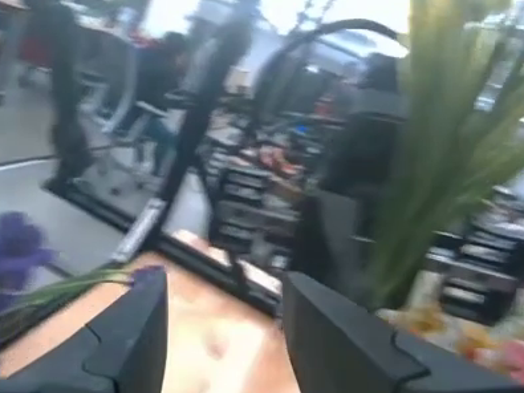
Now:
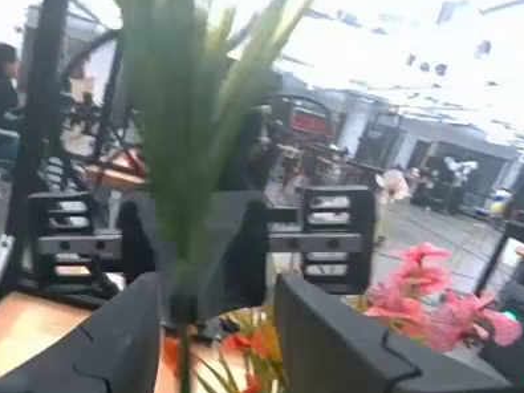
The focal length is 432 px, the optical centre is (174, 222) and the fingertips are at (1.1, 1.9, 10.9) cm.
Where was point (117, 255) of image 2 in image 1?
[289, 233]
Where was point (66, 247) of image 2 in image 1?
[239, 215]
